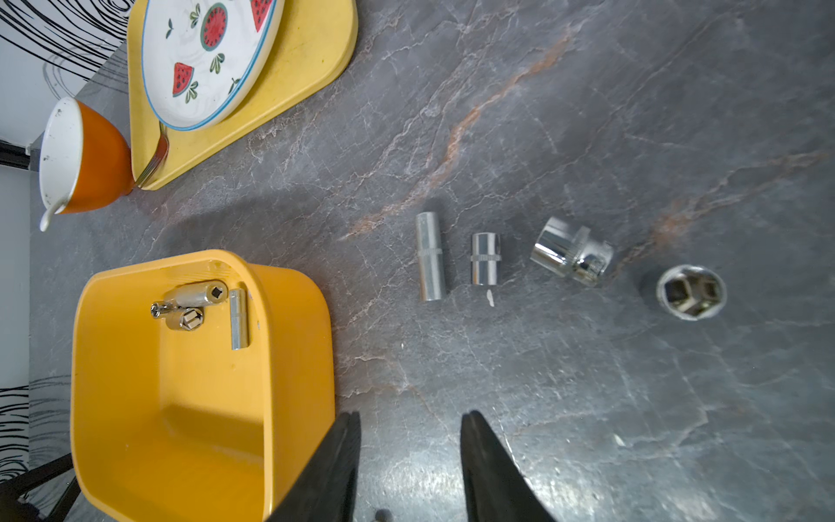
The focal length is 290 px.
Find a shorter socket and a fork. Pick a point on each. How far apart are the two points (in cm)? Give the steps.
Shorter socket: at (485, 258), depth ≈ 15.2 cm
Fork: at (161, 153), depth ≈ 31.8 cm
Offset across the image ≈ 32.8 cm
Depth offset = 31.8 − 15.2 = 16.6 cm
Distance = √(offset across the image² + depth offset²) = √(32.8² + 16.6²) = 36.8 cm
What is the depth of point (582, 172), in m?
0.146
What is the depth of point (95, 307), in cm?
25.6
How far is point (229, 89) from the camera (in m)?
0.258
